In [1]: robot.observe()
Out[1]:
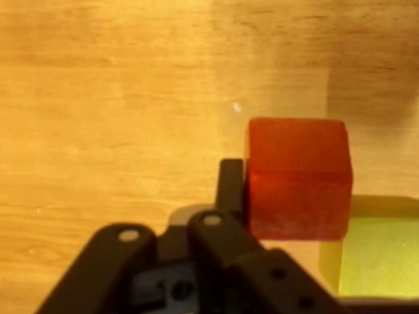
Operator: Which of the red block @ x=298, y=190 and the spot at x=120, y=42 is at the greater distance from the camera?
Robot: The more distant is the spot at x=120, y=42.
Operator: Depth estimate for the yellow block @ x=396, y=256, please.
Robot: I'd estimate 15.2 centimeters.
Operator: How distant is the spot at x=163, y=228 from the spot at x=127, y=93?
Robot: Just about 8.5 centimeters.
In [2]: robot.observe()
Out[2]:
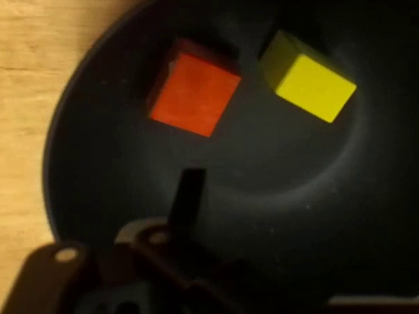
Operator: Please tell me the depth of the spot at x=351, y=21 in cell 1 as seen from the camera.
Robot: 20.7 centimeters from the camera.
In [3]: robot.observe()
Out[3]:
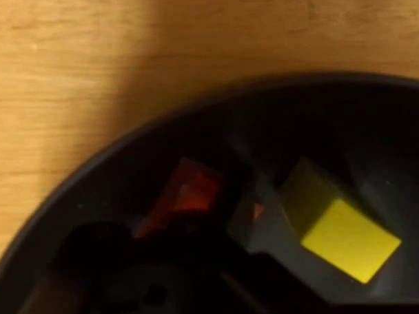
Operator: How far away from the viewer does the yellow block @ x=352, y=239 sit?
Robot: 14.1 centimeters or so.
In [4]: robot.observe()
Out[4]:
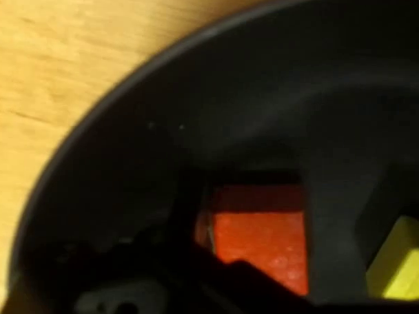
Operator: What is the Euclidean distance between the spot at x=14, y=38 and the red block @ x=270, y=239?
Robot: They're about 9.8 centimeters apart.
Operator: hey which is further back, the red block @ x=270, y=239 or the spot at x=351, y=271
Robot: The spot at x=351, y=271 is further.
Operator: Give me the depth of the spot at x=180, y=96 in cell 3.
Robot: 17.0 centimeters, roughly.
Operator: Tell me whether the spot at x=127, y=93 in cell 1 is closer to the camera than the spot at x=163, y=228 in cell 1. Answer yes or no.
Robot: yes
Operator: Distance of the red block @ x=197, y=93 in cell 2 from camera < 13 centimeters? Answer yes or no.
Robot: no
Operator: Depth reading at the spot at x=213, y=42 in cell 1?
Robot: It's about 22.8 centimeters away.
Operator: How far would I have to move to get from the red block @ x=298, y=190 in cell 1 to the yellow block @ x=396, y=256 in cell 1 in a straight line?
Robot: They're about 4.0 centimeters apart.
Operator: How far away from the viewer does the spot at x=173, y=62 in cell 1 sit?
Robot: The camera is 23.9 centimeters from the spot at x=173, y=62 in cell 1.
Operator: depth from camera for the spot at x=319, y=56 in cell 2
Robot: The spot at x=319, y=56 in cell 2 sits about 20.1 centimeters away.
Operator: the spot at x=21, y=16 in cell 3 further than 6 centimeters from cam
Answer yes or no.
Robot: yes
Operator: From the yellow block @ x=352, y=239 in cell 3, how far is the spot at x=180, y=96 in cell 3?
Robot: That's roughly 7.3 centimeters.
